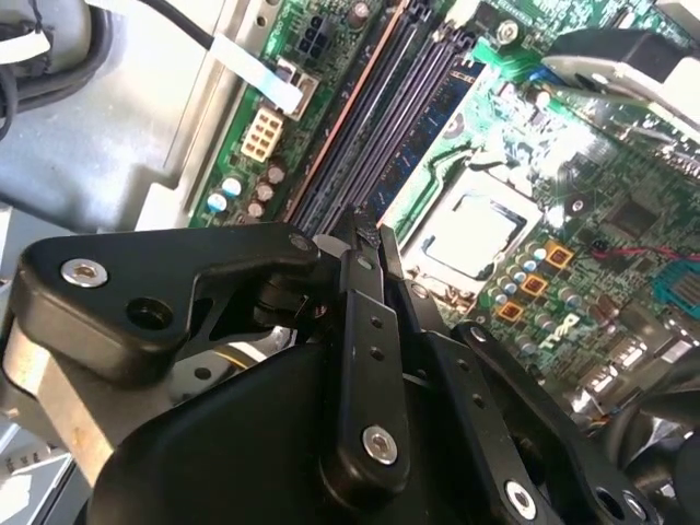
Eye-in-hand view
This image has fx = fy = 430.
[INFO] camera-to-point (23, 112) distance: 17.8 centimetres
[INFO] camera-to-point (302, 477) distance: 6.1 centimetres
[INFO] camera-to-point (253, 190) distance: 18.7 centimetres
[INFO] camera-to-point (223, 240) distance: 9.3 centimetres
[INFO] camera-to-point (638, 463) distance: 18.7 centimetres
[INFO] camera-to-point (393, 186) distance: 19.3 centimetres
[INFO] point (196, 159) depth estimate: 19.5 centimetres
